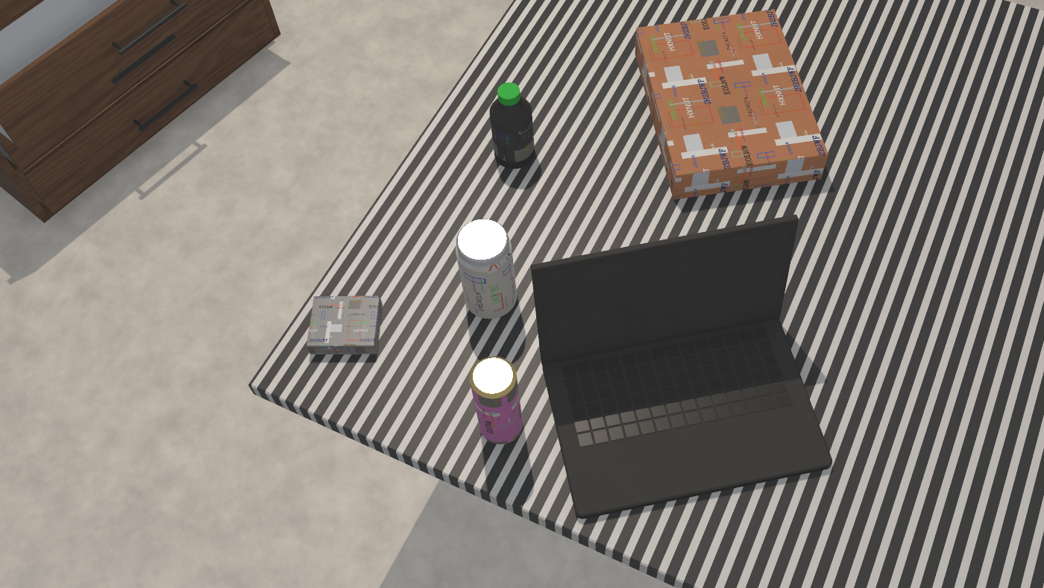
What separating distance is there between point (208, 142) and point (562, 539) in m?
1.215

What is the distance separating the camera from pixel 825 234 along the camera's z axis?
1408 mm

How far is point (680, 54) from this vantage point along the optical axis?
1522 mm

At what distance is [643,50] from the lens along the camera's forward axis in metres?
1.531

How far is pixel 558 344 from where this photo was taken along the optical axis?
128.6 cm

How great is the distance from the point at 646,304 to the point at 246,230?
4.019 ft

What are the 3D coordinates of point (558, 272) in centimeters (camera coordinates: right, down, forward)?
(4.2, -2.4, 117.9)

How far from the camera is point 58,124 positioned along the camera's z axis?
84.20 inches

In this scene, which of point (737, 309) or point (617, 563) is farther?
point (617, 563)

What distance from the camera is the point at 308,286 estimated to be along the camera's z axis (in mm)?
2139

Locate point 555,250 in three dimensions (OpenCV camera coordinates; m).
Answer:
(0.045, -0.059, 1.419)

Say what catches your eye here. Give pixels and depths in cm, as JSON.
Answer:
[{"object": "box", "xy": [344, 325], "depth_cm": 134.7}]

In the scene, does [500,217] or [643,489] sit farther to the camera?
[500,217]

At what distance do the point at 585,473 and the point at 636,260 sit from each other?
0.260 metres

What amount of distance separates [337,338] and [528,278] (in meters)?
0.263

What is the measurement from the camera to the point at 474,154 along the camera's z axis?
59.64 inches

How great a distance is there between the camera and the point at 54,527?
1893mm

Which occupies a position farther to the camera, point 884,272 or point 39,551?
point 39,551
